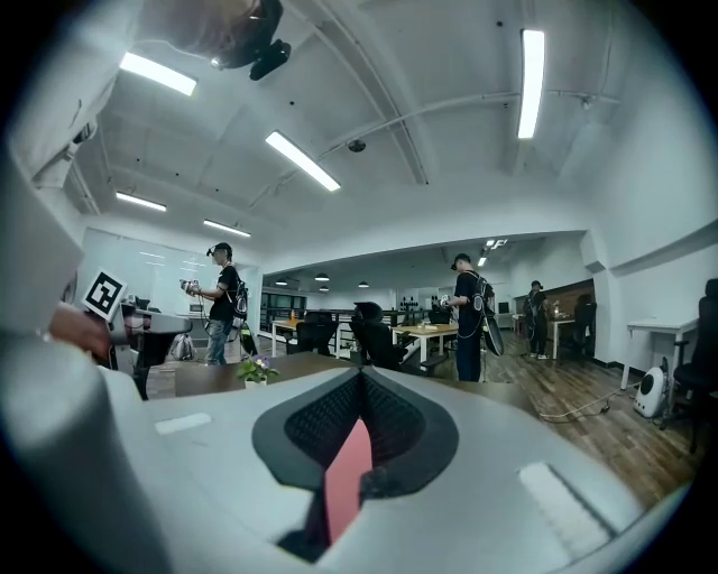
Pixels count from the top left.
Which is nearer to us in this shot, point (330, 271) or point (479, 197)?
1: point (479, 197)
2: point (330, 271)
1
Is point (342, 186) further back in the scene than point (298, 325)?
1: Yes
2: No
1
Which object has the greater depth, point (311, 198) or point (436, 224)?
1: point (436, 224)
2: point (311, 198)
2
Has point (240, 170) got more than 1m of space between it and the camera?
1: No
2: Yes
2
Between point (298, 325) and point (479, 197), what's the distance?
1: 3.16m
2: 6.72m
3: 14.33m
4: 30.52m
1
